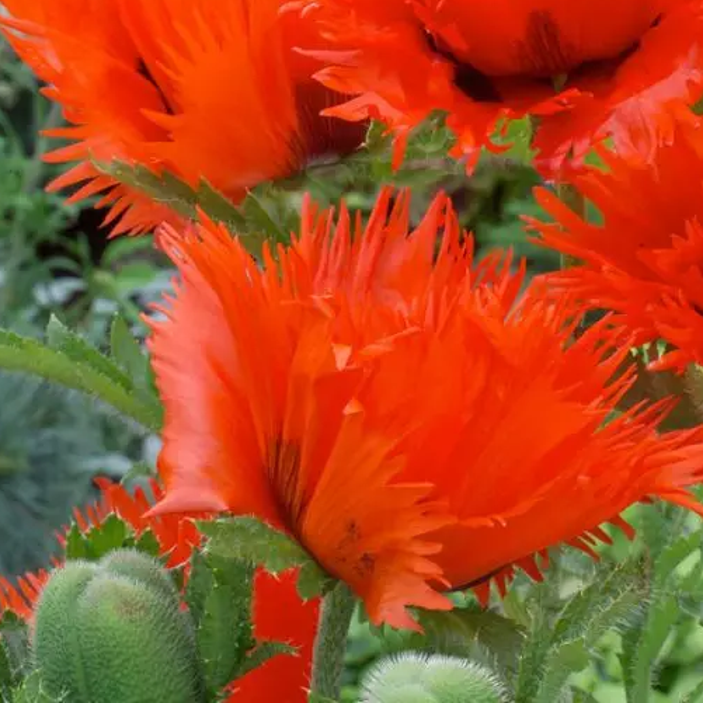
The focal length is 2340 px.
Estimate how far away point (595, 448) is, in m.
0.41
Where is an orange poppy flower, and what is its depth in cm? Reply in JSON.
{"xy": [403, 404], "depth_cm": 40.3}
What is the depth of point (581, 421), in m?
0.41
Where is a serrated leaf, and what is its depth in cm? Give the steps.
Position in the image: (206, 204)
Endpoints: (97, 166), (289, 235)
Apparent span = √((289 − 97)² + (235 − 166)²) = 204 px
Real span ≈ 4.2 cm
Distance = focal length × real span ÷ apparent span = 2340 × 4.2 ÷ 204 = 48.2 cm
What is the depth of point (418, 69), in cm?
42.8
